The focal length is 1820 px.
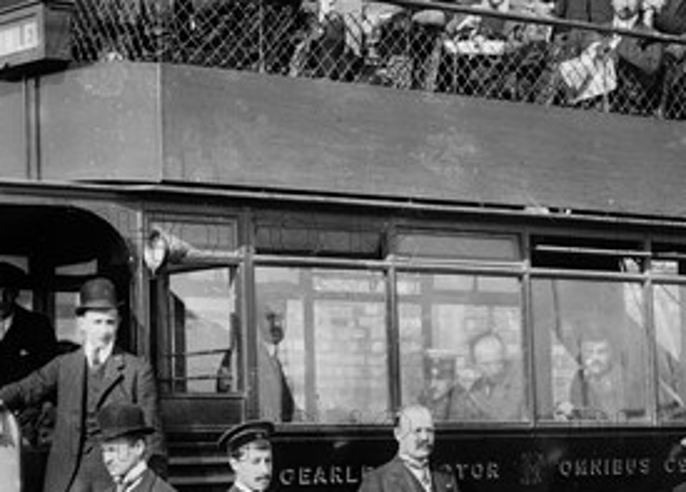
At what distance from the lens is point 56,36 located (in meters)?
8.40

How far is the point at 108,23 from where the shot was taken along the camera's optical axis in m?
8.59

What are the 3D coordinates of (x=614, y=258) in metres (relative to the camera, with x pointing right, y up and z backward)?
(1.48, -0.07, -9.94)

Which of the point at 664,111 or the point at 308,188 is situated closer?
the point at 308,188

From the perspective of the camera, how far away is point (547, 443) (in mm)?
9508

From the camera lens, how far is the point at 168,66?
8442mm

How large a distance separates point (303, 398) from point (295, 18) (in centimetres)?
188

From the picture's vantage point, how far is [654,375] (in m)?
10.00

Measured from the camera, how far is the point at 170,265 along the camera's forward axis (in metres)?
8.31

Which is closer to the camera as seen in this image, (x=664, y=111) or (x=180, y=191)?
(x=180, y=191)

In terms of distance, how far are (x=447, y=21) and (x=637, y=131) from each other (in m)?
1.28

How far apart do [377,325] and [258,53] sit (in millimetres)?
1444

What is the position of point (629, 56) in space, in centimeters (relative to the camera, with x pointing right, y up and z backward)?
(161, 106, -1034)

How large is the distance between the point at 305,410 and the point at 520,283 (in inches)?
59.4

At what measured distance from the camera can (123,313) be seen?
8293mm

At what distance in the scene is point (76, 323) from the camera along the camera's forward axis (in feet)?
29.8

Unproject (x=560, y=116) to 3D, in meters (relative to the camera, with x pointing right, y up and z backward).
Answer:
(1.17, 0.70, -9.89)

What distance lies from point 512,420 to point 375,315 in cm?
102

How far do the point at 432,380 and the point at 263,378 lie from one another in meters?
1.04

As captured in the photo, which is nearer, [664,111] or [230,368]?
[230,368]

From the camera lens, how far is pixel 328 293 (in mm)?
8805
